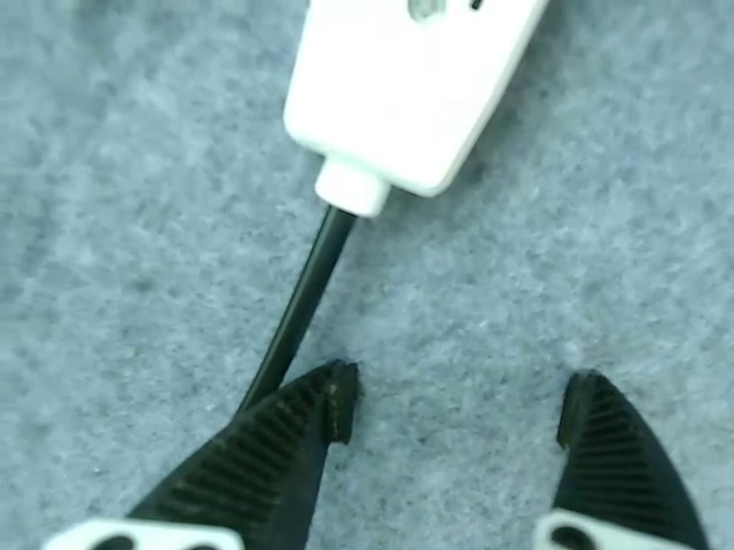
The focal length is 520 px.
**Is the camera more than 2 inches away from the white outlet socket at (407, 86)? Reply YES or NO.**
YES

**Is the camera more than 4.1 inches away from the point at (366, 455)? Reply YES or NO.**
YES

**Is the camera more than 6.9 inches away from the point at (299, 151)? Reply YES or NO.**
NO

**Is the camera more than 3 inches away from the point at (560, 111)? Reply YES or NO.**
YES

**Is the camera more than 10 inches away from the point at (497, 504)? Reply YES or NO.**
NO

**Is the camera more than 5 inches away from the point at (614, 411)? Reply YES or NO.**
NO

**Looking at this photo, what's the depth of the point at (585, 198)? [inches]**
5.2 inches

